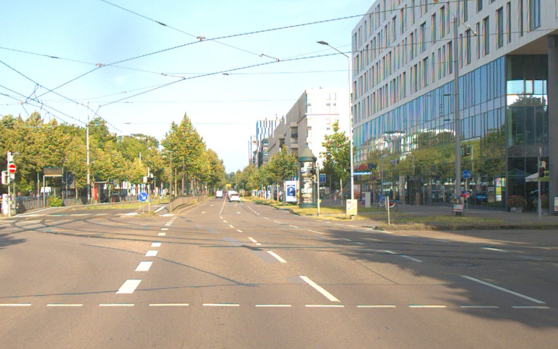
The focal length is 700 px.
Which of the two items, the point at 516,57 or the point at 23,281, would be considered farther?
the point at 516,57

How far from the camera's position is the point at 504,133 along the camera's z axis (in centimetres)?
5127

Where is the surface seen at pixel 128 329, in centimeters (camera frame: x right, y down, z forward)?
(-168, 165, 777)

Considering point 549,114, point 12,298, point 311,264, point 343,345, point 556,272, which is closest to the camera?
point 343,345

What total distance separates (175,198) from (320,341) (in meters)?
51.8

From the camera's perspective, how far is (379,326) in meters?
8.01

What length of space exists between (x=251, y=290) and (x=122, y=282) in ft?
7.45

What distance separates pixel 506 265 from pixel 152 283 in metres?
7.33

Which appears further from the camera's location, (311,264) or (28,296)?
(311,264)

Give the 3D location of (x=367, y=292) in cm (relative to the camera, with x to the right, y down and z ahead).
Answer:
(134, 171, 1073)

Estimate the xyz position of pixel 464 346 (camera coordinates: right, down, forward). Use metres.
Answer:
(1.87, 1.65, 7.19)

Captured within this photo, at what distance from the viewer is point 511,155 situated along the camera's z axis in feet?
169

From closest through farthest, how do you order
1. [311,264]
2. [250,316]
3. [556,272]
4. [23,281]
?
1. [250,316]
2. [23,281]
3. [556,272]
4. [311,264]

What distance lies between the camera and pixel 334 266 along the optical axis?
14143mm

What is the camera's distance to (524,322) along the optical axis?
27.9 feet

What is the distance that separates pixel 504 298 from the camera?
10.3 m

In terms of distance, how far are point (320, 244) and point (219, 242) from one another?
3.02 m

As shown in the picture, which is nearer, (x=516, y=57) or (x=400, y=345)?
(x=400, y=345)

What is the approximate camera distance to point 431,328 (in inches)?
316

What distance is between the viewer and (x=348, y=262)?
1521cm

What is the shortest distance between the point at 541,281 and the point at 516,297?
88.2 inches

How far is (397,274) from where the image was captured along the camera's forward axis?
506 inches

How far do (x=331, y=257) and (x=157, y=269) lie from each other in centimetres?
430
